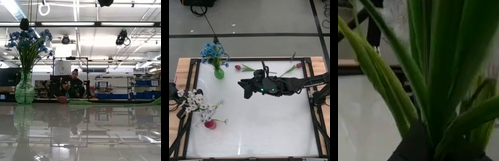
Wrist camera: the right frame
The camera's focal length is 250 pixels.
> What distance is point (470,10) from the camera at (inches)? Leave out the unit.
3.3
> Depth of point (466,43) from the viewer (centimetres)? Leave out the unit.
8.6
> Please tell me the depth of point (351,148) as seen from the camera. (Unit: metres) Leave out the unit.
0.477
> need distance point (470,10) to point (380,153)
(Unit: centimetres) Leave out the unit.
43.8
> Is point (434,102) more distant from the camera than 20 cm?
no
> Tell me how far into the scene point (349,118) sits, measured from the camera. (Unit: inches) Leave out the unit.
22.9
